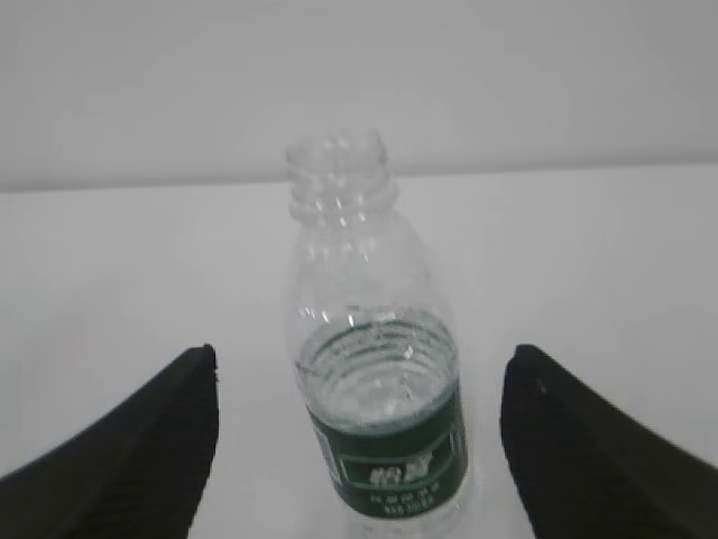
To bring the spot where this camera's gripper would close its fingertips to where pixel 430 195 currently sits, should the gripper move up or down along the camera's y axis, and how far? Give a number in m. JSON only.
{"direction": "up", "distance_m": 0.071}

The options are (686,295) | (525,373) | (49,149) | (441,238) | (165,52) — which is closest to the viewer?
(525,373)

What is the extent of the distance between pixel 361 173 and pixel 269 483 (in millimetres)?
325

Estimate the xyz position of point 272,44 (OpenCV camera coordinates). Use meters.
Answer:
(-0.078, -0.178, 0.479)

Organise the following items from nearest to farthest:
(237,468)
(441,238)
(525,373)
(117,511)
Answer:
(117,511), (525,373), (237,468), (441,238)

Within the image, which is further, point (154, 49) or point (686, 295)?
point (154, 49)

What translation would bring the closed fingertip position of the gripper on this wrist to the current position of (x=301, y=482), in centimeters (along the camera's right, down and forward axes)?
(-2.7, 8.4, 13.9)

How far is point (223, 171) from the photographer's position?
571 mm

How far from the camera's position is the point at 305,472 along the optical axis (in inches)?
10.39

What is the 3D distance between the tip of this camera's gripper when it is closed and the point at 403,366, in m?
0.079

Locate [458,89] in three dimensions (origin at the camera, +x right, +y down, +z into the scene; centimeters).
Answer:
(8.3, -13.8, 47.4)

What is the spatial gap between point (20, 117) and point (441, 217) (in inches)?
17.79

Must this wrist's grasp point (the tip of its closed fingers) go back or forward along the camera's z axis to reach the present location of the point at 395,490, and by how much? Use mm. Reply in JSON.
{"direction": "forward", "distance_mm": 77}

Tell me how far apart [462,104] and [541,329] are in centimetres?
23.8

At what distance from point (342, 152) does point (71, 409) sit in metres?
0.316

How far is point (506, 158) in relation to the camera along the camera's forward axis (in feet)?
1.662

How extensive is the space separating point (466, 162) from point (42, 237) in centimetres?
39.9

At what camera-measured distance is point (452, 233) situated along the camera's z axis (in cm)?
41.7

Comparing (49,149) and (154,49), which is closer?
(154,49)

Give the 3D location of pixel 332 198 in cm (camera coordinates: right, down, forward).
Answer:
(-2.6, -4.6, 49.5)

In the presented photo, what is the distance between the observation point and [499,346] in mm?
313

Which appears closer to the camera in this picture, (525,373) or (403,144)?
(525,373)

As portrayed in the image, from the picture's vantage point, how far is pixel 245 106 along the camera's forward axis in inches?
20.51

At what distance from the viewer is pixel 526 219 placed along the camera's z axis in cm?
41.7

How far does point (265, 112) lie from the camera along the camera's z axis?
521 millimetres

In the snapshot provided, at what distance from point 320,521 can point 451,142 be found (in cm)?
35.6

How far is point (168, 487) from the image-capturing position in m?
0.093
